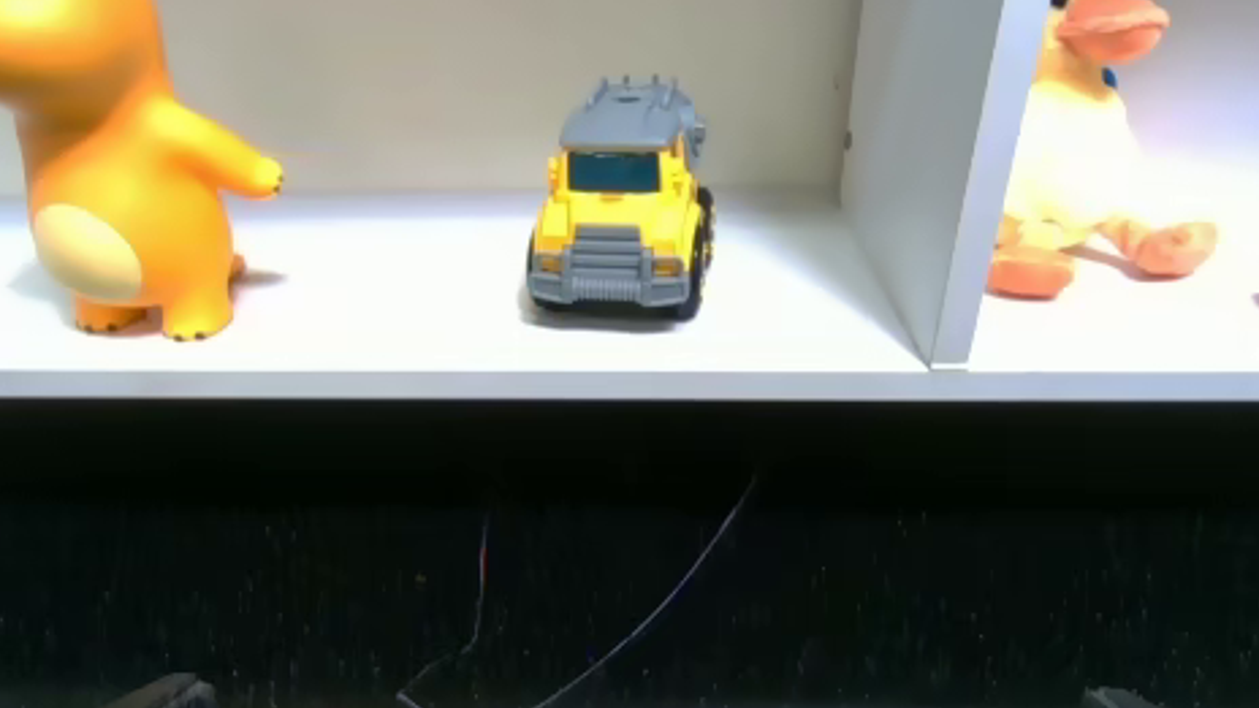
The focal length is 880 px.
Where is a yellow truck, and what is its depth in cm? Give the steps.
Location: (614, 202)
Edges: (615, 305), (634, 81)
Size in pixels = √((634 - 615)² + (305 - 81)²) = 225 px
Actual size ≈ 8.3 cm
Depth = focal length × actual size / size in pixels = 880 × 8.3 / 225 = 32.5 cm
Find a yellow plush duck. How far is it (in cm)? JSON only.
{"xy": [1083, 131], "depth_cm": 33.9}
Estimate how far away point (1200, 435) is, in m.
0.43
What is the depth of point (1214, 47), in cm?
38.8
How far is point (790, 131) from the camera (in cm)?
43.5
